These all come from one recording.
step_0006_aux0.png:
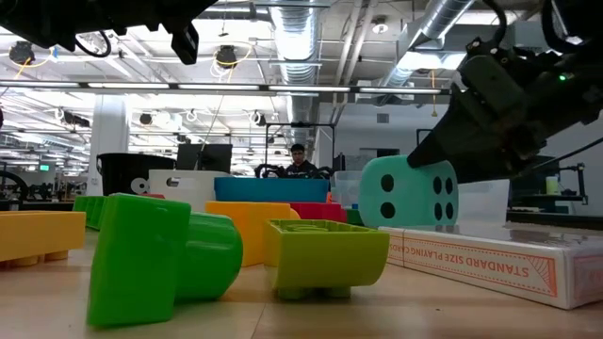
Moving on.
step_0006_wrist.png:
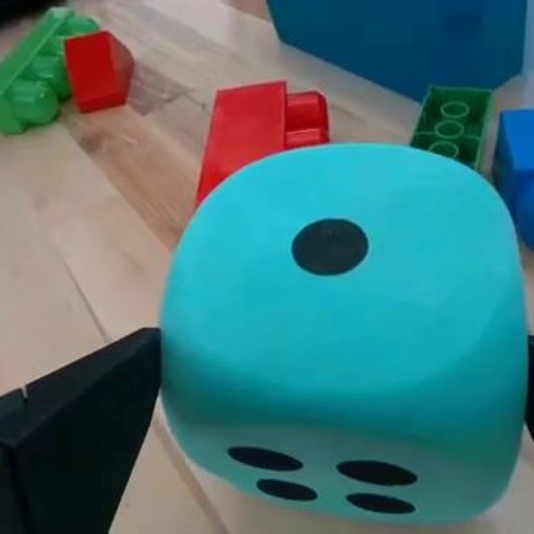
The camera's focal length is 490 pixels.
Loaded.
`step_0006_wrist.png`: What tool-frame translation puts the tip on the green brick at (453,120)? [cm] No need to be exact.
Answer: Along the gripper's own axes, the green brick at (453,120) is offset from the fingertips by 6cm to the right, 4cm up and 14cm forward.
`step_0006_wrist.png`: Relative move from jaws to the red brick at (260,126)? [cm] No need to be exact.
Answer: The TCP reaches the red brick at (260,126) after a tool-frame translation of 3cm to the left, 4cm up and 15cm forward.
